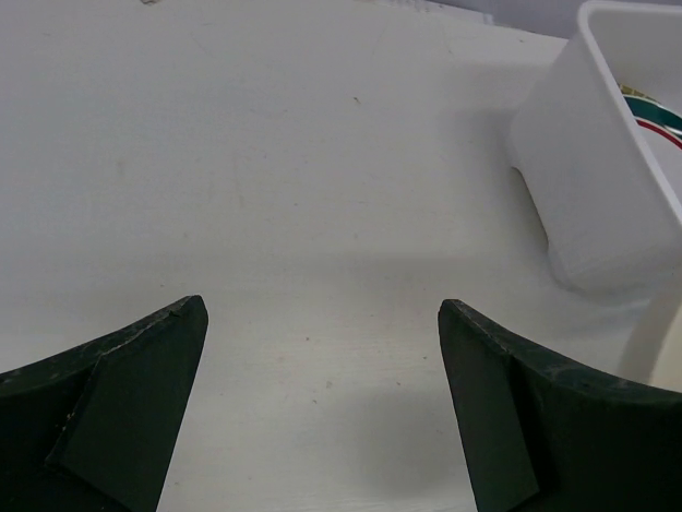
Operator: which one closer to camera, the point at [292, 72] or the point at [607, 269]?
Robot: The point at [607, 269]
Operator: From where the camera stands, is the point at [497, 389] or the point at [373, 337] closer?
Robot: The point at [497, 389]
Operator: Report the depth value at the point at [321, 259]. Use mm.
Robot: 424 mm
